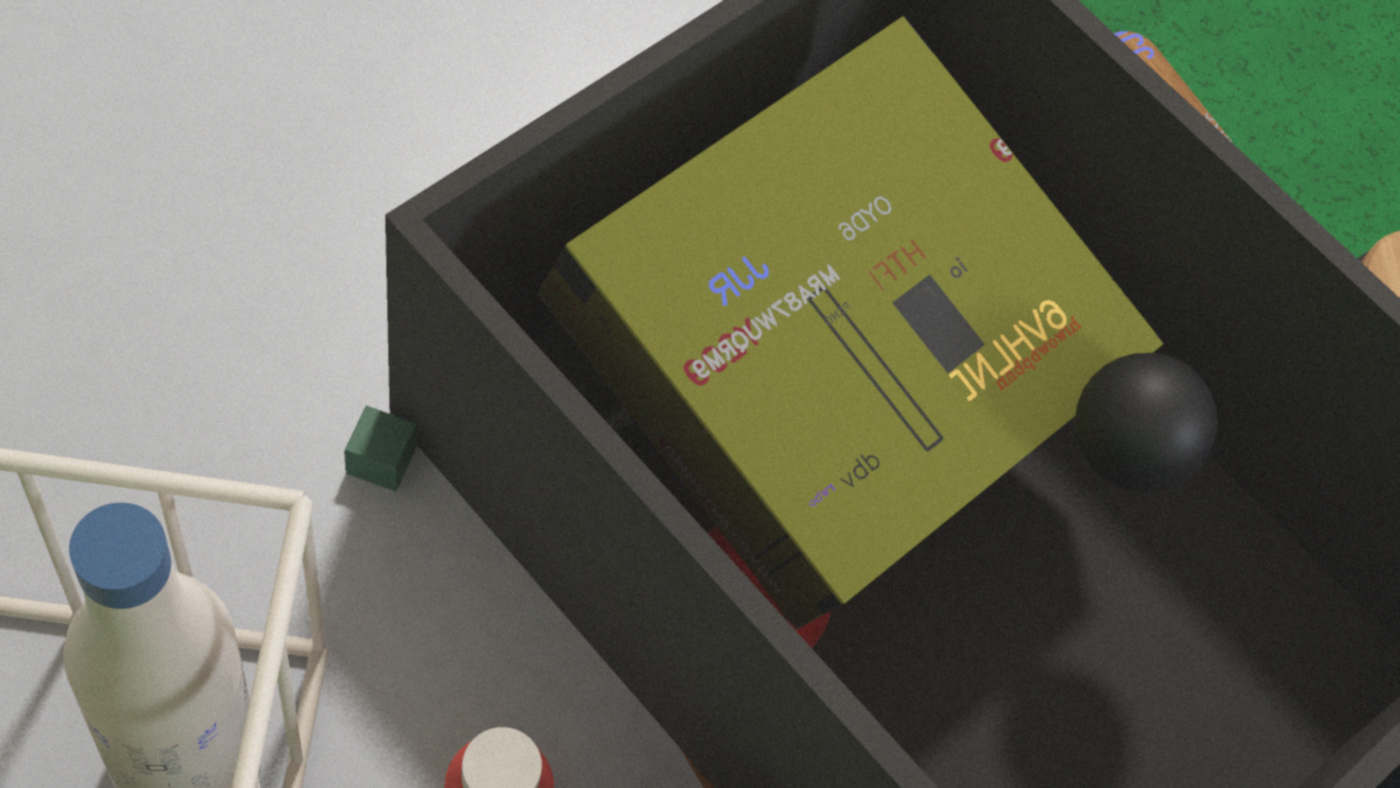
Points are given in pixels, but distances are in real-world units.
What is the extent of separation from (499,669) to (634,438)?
12.7 cm

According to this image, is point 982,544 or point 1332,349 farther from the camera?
point 982,544

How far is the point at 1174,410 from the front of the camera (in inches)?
31.87

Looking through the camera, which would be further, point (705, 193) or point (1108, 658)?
point (1108, 658)

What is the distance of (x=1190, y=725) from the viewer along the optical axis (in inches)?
36.40

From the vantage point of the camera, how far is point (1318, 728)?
0.931 m

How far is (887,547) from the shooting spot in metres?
0.814

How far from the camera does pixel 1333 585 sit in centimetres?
96.5

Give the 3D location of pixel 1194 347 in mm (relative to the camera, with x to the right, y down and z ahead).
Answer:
(225, -21, 949)

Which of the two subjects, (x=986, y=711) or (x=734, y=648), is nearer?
(x=734, y=648)

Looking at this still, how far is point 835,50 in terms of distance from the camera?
0.969 m

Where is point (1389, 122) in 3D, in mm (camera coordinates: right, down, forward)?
(619, -244, 1871)

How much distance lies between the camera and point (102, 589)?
25.83 inches

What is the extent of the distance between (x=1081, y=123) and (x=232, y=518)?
41.3 cm

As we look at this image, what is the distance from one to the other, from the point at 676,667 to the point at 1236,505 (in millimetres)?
303

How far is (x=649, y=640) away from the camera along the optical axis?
2.767 feet

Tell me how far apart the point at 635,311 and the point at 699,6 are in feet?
1.033
